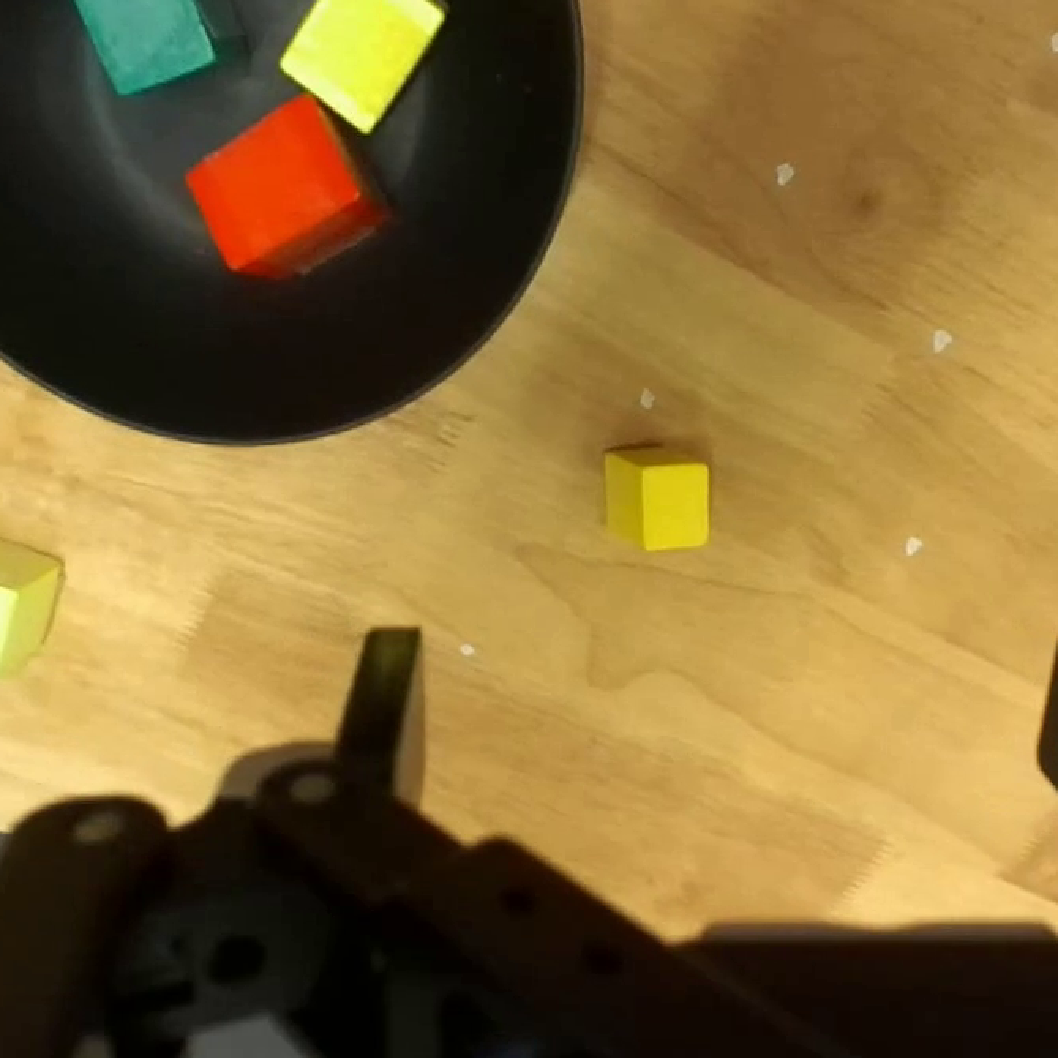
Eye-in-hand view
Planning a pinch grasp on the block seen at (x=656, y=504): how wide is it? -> 3.4 centimetres
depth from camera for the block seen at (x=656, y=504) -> 35.8 centimetres
